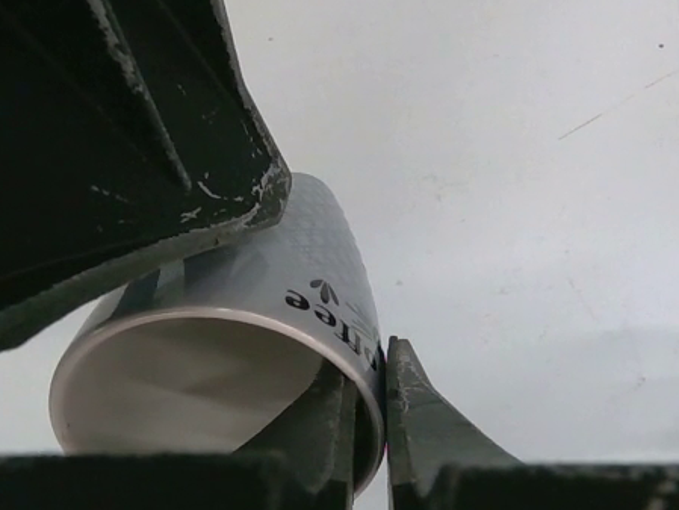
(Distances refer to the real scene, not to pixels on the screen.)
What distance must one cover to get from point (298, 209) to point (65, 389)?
6.6 centimetres

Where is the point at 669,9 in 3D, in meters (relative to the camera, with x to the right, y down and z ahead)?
(0.177, -0.131, 0.308)

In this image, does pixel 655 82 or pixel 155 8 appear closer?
pixel 155 8

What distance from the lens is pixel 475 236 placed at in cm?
38.3

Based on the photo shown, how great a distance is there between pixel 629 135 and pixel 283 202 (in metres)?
0.280

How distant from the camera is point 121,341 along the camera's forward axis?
14.2 centimetres

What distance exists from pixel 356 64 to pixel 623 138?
167 mm

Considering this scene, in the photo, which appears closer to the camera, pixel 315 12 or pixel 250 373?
pixel 250 373

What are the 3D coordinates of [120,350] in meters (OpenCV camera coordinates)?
(-0.052, 0.023, 0.143)

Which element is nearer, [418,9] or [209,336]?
[209,336]

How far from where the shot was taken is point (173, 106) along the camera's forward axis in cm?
9.3

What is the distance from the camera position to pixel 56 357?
0.544m

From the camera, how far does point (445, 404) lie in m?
0.098

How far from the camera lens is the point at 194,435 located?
0.516ft

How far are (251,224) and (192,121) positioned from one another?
24mm

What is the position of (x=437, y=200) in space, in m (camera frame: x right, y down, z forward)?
(0.064, -0.035, 0.383)

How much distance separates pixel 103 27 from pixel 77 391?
84 millimetres

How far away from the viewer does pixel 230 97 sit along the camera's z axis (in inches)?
4.24

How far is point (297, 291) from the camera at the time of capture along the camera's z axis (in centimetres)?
11.8

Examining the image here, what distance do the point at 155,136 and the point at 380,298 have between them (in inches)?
13.46

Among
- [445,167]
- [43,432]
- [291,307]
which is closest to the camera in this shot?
[291,307]

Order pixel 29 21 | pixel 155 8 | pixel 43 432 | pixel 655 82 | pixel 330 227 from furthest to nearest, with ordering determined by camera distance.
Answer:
pixel 43 432 > pixel 655 82 > pixel 330 227 > pixel 155 8 > pixel 29 21

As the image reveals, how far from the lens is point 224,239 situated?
10.7cm
